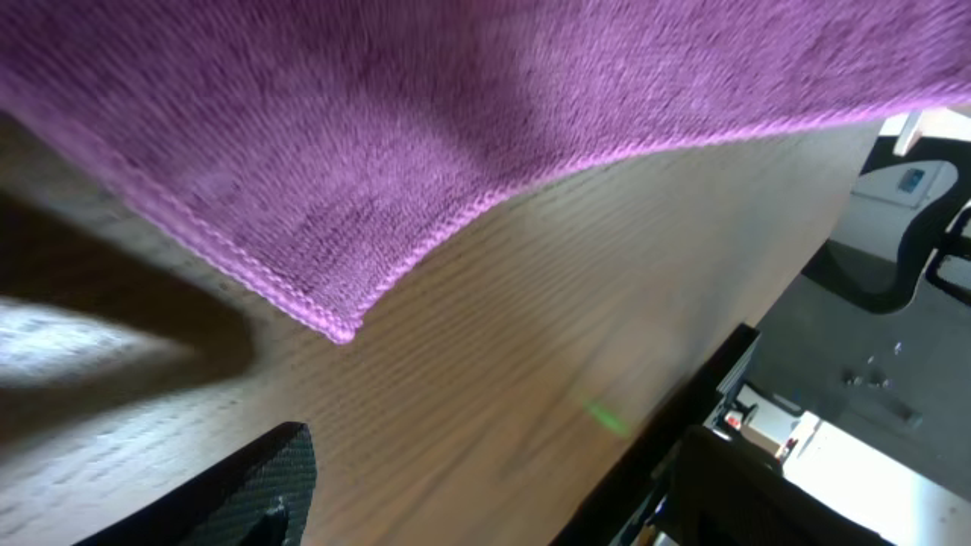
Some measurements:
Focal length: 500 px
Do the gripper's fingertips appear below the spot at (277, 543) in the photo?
No.

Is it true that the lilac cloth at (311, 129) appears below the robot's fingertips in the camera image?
No.

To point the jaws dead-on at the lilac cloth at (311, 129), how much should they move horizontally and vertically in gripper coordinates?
2.9 centimeters to the left, 5.8 centimeters up.

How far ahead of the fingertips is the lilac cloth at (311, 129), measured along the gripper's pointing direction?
About 1.4 centimeters.

